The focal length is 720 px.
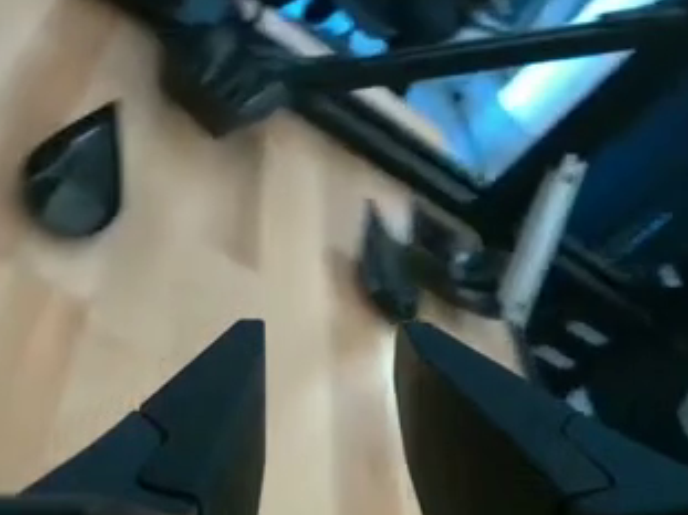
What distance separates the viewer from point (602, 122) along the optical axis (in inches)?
24.06

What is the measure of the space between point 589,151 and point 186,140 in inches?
13.91

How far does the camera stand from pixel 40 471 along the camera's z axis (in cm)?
24.5

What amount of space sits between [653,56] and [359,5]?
2306 millimetres

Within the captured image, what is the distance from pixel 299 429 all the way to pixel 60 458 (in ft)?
0.411

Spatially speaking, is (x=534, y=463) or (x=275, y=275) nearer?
(x=534, y=463)

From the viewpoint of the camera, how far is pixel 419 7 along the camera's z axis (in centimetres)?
257.9

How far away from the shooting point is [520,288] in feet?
1.985

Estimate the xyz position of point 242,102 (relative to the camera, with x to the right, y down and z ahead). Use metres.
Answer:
(-0.069, -0.104, 0.474)

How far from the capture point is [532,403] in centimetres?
8.0

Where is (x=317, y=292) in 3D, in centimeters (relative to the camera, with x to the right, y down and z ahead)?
(-1.7, 2.1, 43.6)

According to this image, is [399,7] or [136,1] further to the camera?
[399,7]

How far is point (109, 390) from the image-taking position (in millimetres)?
287

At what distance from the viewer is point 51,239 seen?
12.55 inches

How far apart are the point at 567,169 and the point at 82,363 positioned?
1.521 feet

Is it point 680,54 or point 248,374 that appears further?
point 680,54

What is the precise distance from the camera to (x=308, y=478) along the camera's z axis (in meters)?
0.331

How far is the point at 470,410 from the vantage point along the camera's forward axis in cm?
8.0

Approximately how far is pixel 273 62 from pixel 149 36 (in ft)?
0.322

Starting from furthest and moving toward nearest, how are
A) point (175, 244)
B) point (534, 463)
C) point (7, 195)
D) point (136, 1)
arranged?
1. point (136, 1)
2. point (175, 244)
3. point (7, 195)
4. point (534, 463)

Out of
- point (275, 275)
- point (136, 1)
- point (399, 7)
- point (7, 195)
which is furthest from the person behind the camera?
point (399, 7)

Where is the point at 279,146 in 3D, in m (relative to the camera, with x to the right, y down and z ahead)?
(-0.049, -0.083, 0.532)

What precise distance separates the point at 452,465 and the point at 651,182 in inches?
116.13
